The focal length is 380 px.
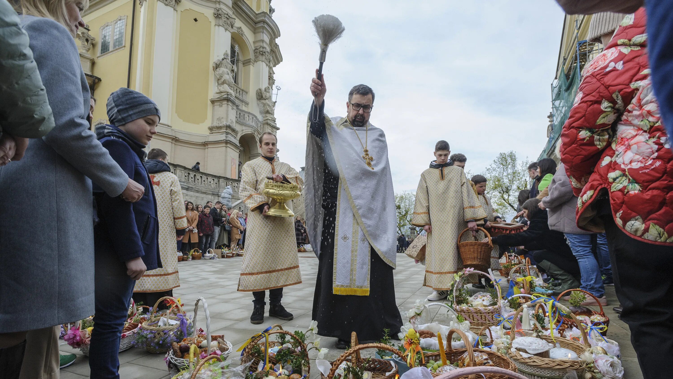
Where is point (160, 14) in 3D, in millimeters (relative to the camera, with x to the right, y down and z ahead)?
(-9497, -9400, 20594)

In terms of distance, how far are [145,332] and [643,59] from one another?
11.4 feet

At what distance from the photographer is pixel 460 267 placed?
495 cm

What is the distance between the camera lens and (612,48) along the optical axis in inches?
63.8

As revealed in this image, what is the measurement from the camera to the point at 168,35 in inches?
815

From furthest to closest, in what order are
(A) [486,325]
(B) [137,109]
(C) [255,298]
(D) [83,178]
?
(C) [255,298], (A) [486,325], (B) [137,109], (D) [83,178]

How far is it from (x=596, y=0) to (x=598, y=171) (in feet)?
3.27

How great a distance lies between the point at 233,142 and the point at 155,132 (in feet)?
67.8

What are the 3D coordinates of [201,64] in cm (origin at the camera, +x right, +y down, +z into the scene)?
(-777, -722, 2203)

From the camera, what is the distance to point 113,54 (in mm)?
22703

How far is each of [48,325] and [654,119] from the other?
94.7 inches

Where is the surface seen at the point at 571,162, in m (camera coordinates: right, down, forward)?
(1.08, -0.12, 1.75)

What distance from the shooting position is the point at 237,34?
82.6 ft

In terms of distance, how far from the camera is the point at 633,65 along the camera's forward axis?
1537mm

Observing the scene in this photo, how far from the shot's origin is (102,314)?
6.08 ft

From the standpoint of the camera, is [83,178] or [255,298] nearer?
[83,178]

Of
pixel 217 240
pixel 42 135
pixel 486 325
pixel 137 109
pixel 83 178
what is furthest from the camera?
pixel 217 240

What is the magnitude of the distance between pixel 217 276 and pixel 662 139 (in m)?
7.62

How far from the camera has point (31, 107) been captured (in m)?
0.97

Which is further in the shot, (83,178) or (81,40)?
(81,40)

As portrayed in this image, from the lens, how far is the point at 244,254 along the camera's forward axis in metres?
4.06

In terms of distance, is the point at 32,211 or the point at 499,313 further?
the point at 499,313

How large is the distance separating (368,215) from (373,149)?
626 millimetres
